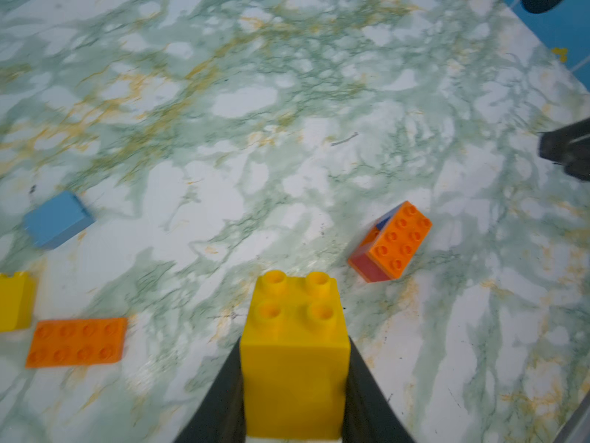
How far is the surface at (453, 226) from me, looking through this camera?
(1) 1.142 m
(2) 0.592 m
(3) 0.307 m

(3)

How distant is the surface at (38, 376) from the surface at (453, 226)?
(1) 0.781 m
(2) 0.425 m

(2)

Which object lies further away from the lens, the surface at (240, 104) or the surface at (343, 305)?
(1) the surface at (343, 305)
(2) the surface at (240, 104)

(2)

